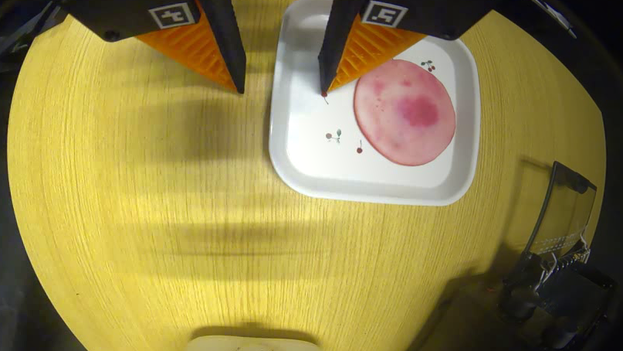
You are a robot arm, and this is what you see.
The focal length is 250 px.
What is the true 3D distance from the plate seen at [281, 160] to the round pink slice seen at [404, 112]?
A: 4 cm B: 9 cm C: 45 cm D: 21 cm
B
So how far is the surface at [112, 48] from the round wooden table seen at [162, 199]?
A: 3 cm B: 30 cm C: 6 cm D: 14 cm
D
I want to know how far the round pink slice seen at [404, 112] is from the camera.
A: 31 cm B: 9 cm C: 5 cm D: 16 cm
D
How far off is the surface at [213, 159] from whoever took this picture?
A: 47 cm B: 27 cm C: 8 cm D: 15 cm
D
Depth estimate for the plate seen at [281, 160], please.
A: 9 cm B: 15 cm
B
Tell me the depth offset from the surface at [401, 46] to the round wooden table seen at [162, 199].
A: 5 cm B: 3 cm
A
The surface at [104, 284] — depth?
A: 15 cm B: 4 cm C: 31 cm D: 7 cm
A
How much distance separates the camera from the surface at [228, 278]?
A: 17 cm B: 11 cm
A
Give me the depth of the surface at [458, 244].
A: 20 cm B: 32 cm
A
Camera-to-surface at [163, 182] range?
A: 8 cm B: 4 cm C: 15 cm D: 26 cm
C
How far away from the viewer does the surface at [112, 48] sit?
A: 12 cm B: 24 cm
A
